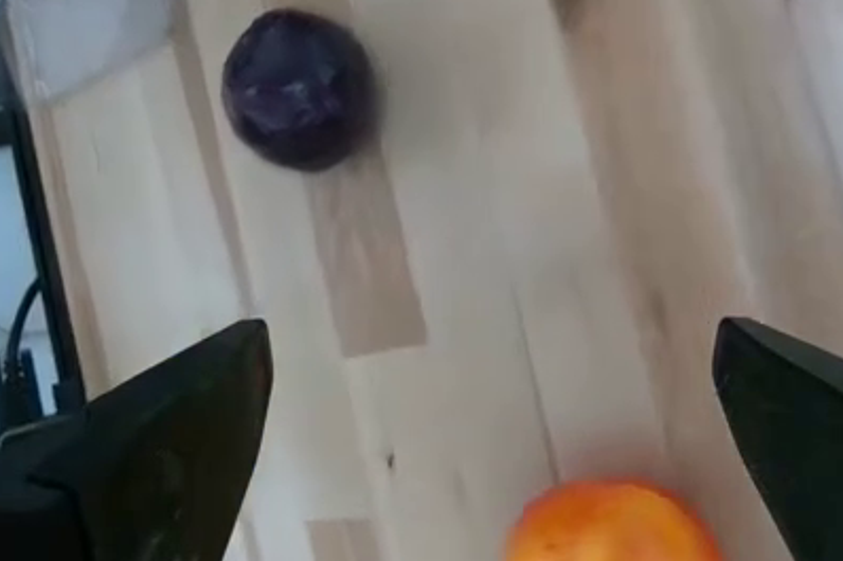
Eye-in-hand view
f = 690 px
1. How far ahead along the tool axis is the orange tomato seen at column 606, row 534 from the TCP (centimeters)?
It's 7.1 centimeters.
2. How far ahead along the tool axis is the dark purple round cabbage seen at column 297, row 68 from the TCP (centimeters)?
It's 16.9 centimeters.
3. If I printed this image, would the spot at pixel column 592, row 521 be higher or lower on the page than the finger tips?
The spot at pixel column 592, row 521 is lower in the image.
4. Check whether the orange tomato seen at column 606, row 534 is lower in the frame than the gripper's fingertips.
Yes.
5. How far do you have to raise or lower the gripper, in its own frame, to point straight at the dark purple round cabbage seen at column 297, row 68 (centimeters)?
Shift 2.3 centimeters up.
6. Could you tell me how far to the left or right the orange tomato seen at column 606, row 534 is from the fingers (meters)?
0.044 meters right, more or less.
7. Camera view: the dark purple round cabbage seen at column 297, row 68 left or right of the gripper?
Left!
